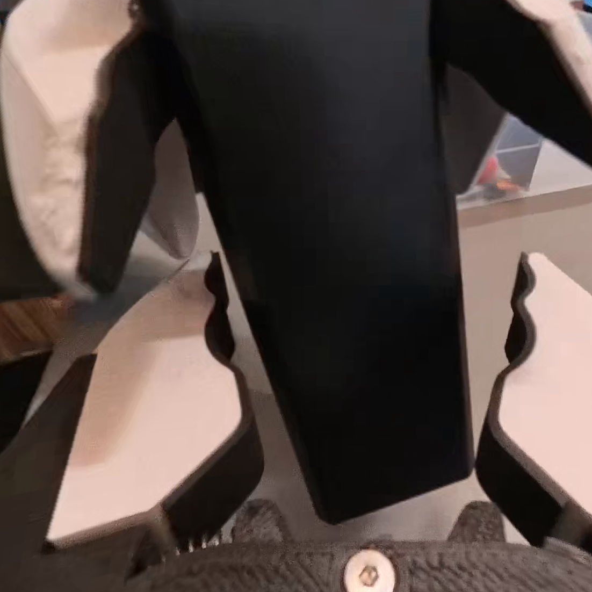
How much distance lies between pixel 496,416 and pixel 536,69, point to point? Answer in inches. 2.3
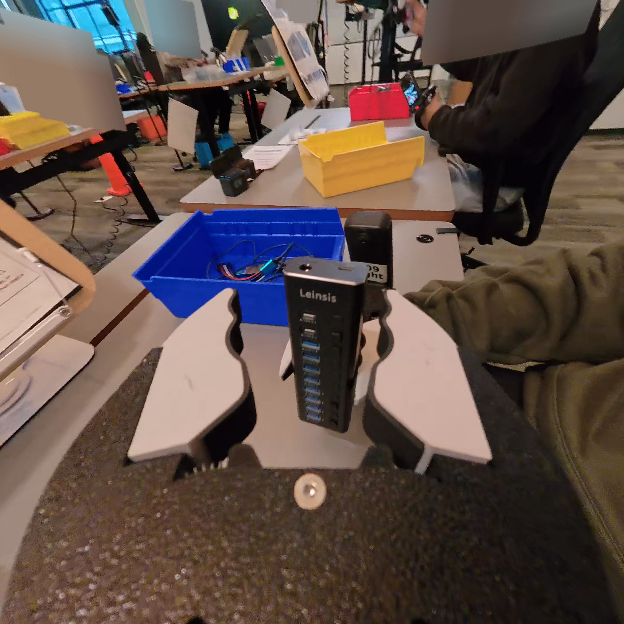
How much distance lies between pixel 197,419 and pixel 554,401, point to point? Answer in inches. 14.2
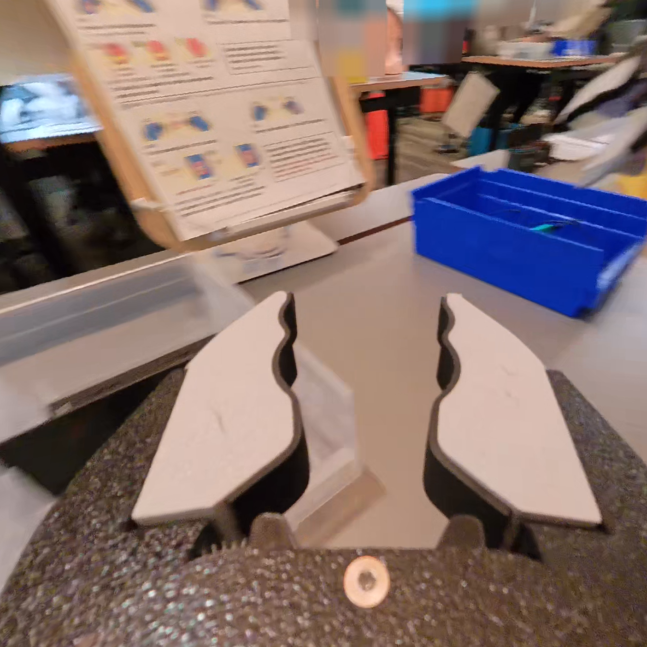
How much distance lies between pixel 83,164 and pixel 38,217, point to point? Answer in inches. 38.7
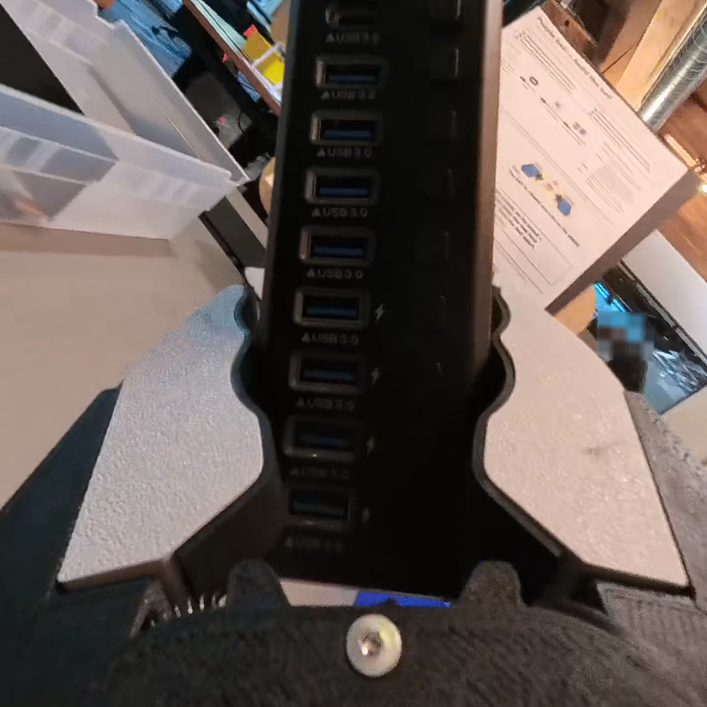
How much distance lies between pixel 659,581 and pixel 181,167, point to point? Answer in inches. 15.1
